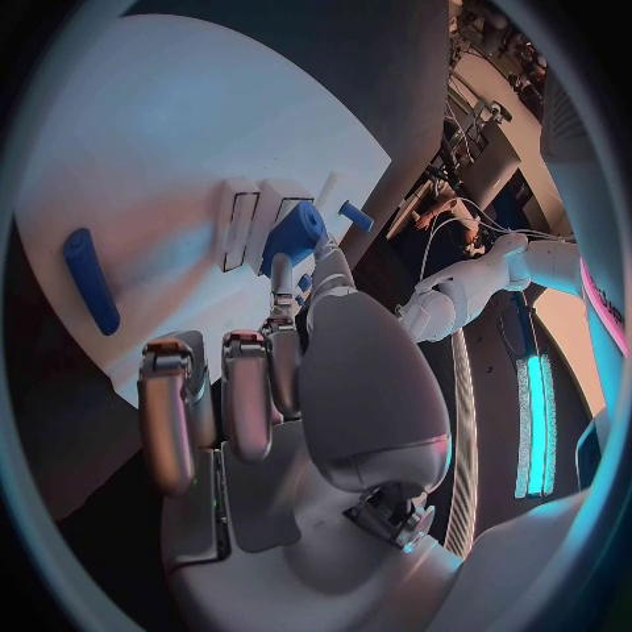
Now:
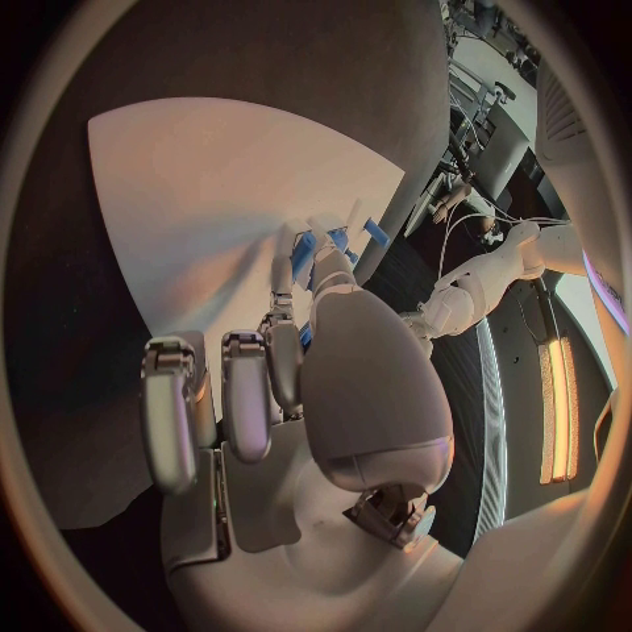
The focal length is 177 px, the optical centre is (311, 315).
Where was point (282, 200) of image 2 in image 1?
[218, 147]
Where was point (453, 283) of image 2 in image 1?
[435, 287]
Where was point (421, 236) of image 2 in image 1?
[403, 240]
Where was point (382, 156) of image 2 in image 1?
[365, 127]
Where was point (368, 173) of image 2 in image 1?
[346, 142]
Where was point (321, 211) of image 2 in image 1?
[280, 174]
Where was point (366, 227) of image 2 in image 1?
[343, 211]
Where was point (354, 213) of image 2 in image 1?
[327, 190]
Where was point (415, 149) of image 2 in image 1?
[405, 137]
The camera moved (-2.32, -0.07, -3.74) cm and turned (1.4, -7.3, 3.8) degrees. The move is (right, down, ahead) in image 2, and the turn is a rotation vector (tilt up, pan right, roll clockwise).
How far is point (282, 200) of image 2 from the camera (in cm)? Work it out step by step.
In image 1: (218, 147)
Lens distortion: too large to triangulate
Depth ≈ 11.3 cm
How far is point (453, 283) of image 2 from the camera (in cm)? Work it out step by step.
In image 1: (435, 287)
Lens distortion: too large to triangulate
Depth ≈ 33.4 cm
